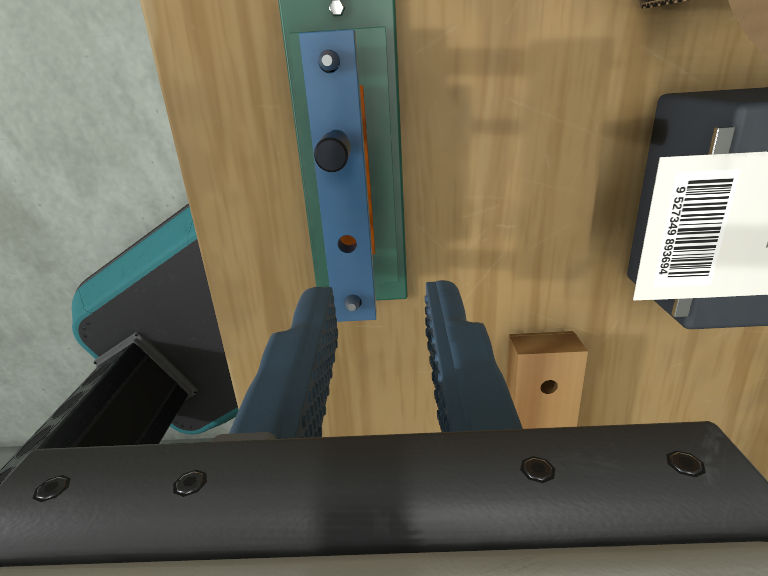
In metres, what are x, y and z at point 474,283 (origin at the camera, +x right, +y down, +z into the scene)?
(0.064, -0.003, 0.335)

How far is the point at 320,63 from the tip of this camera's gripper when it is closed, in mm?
116

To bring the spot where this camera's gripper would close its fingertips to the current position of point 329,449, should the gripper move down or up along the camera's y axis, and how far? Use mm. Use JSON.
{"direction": "down", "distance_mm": 18}

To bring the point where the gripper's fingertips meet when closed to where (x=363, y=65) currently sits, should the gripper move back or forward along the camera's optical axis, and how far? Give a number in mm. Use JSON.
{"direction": "forward", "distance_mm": 95}

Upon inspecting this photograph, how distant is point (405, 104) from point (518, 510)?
263 mm

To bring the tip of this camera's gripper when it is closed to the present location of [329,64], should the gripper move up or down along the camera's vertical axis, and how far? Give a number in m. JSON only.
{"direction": "up", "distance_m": 0.104}

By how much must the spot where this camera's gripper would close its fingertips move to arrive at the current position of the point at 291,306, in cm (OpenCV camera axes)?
(-6.6, 0.6, 18.0)

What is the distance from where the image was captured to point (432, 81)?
0.915ft

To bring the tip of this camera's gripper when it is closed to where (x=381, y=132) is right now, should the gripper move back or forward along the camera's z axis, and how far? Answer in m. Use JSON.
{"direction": "forward", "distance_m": 0.111}

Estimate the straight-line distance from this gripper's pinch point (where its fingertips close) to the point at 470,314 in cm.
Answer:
19.4

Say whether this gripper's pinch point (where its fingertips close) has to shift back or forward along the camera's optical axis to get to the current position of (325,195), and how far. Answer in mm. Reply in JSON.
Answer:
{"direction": "forward", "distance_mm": 72}

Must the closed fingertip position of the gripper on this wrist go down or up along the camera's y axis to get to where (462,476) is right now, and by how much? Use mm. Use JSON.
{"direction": "down", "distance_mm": 19}

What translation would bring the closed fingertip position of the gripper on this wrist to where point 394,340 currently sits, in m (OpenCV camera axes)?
(0.009, 0.032, 0.192)

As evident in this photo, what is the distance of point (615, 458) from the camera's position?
6.9 cm

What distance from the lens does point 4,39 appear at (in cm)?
98.2

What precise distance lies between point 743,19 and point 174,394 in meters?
1.031

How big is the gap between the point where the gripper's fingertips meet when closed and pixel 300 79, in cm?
16.4

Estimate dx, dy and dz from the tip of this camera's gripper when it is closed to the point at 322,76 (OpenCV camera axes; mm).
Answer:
(-26, -102, 49)

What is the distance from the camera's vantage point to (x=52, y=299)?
1242mm

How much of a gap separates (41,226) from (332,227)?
48.29 inches
